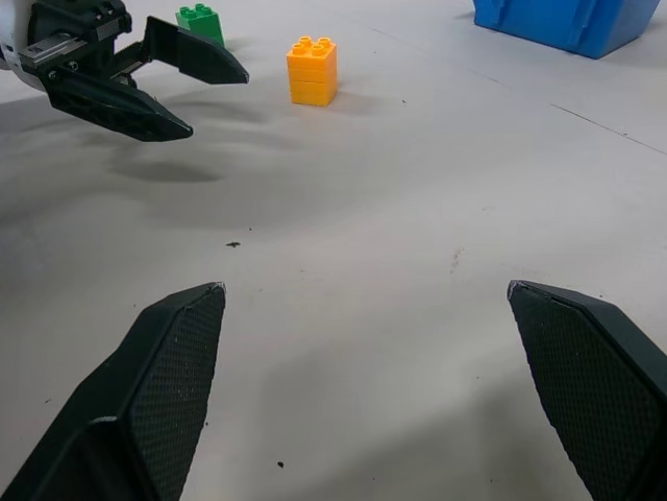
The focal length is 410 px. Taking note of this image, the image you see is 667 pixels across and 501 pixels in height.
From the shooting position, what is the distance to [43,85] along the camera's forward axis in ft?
0.721

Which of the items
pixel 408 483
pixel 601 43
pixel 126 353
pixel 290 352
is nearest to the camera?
pixel 126 353

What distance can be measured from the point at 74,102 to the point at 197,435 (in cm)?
21.4

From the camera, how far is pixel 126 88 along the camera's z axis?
0.714ft

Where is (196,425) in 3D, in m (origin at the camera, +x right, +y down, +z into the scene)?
(-0.026, 0.035, 0.080)

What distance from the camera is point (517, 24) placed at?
1.363ft

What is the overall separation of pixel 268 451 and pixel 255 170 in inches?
6.77

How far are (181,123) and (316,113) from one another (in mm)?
119

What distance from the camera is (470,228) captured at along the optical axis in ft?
0.678

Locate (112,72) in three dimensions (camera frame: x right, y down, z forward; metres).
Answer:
(-0.141, -0.115, 0.263)

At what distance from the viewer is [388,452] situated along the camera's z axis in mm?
127

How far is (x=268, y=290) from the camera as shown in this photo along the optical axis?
7.25 inches

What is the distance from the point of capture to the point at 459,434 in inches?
5.02

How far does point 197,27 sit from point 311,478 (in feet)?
1.244

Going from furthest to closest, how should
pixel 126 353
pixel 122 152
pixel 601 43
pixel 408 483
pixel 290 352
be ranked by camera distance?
pixel 601 43
pixel 122 152
pixel 290 352
pixel 408 483
pixel 126 353

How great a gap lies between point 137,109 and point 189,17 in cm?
19.8

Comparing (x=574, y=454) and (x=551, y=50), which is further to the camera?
(x=551, y=50)

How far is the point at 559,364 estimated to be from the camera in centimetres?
8.1

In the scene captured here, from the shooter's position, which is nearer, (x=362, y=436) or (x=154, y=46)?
(x=362, y=436)

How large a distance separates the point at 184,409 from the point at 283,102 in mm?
291

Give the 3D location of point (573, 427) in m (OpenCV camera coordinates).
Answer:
(0.045, 0.033, 0.076)

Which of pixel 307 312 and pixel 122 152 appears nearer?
pixel 307 312

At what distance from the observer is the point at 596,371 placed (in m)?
0.070
